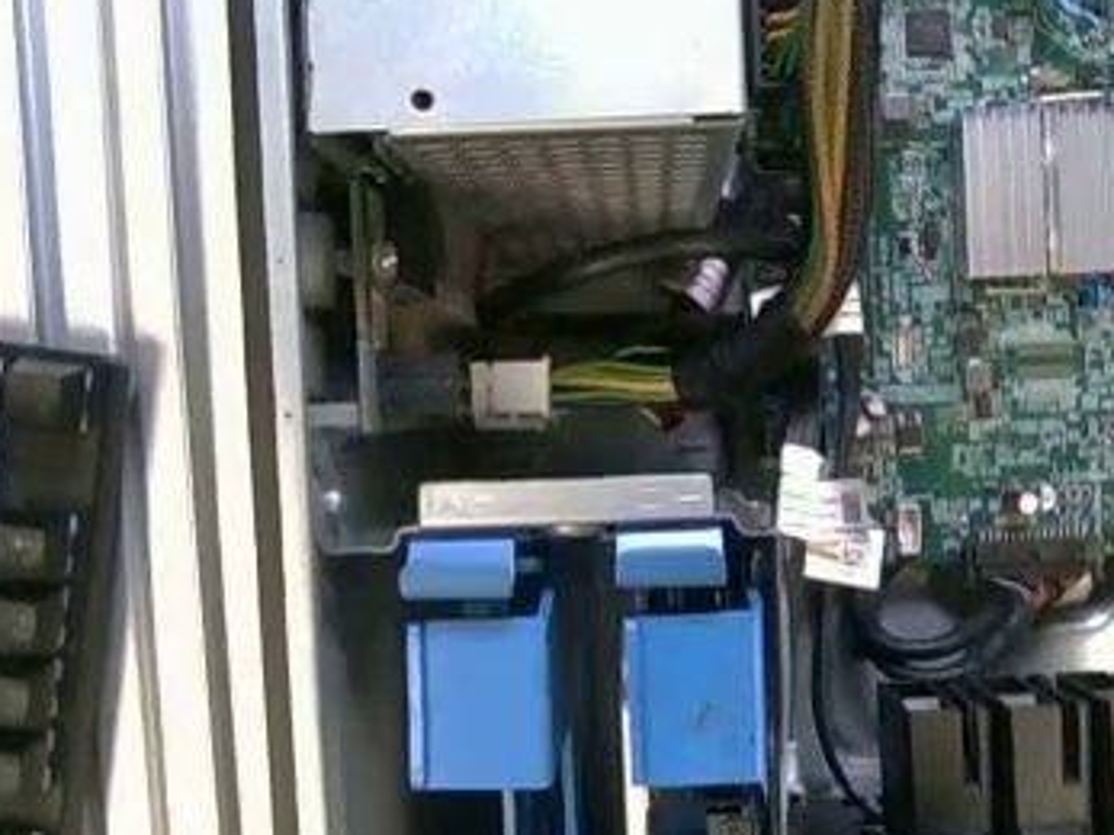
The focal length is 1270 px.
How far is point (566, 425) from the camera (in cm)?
26.5
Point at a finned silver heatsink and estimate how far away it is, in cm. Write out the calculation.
Location: (1051, 168)
Endpoints: (1047, 102), (1054, 278)
Span in the image = √((1054 - 1047)² + (278 - 102)²) = 176 px
Physical span ≈ 4.4 cm
Distance = focal length × physical span / span in the image = 1270 × 4.4 / 176 = 31.8 cm
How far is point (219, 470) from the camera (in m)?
0.353
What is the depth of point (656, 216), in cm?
25.7
